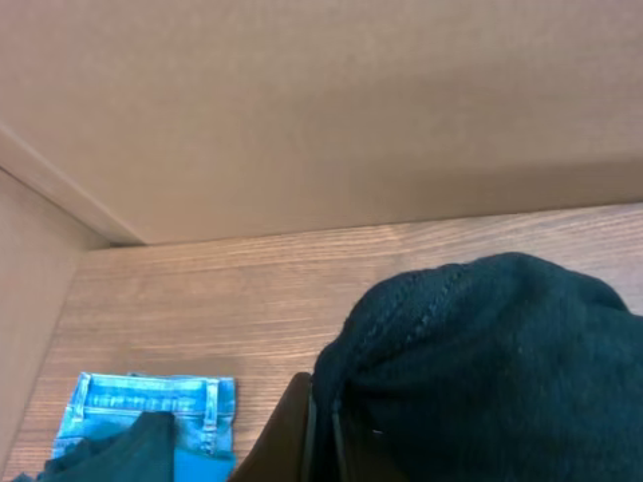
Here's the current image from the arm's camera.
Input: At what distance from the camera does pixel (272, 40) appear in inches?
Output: Depth: 13.9 inches.
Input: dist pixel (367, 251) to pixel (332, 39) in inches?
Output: About 11.1 inches apart.
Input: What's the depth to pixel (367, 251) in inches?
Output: About 22.2 inches.
